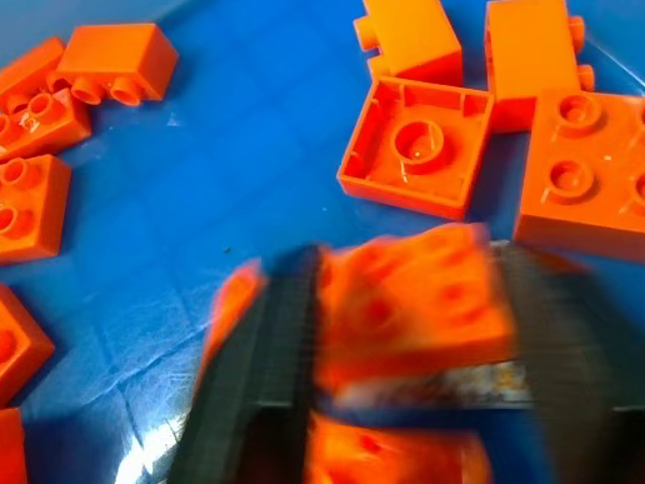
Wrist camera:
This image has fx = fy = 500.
* **camera-to-orange block at (410, 300) distance (cm):** 10.1
* **depth reading for point (515, 99) (cm):** 11.8
* **depth excess of point (0, 135) over point (365, 372) (cm):** 6.0
* **depth of the thin silver-grey battery at (491, 387) (cm):** 10.3
* **foreground pick, point (210, 93) vs point (385, 482):** point (385, 482)
